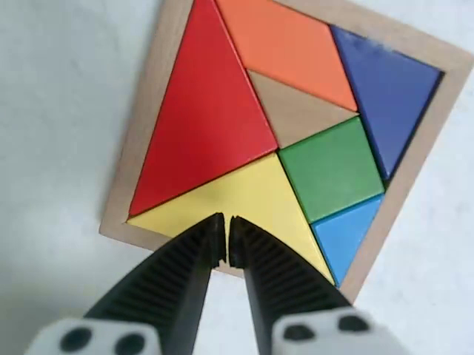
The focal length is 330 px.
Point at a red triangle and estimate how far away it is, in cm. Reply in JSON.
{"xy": [212, 129], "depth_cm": 13.5}
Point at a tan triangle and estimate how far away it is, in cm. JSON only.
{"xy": [298, 115], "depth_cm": 13.2}
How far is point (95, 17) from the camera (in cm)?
12.8
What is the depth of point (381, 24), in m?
0.124
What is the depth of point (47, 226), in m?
0.148
